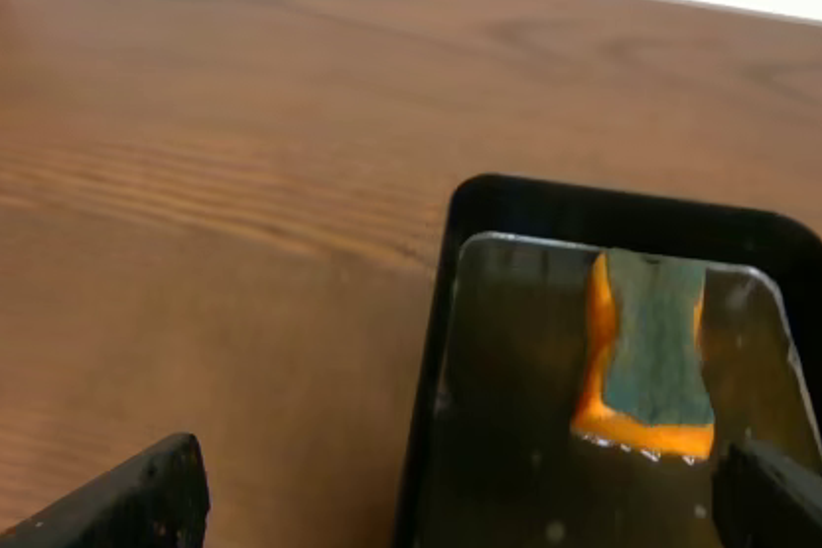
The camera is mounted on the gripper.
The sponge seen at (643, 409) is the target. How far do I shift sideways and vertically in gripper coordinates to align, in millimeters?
73 millimeters right, 102 millimeters down
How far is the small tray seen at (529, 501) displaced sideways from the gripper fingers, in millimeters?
27 millimeters right
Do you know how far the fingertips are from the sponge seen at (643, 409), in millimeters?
182 millimeters
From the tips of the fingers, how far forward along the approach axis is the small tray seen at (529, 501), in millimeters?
113 millimeters
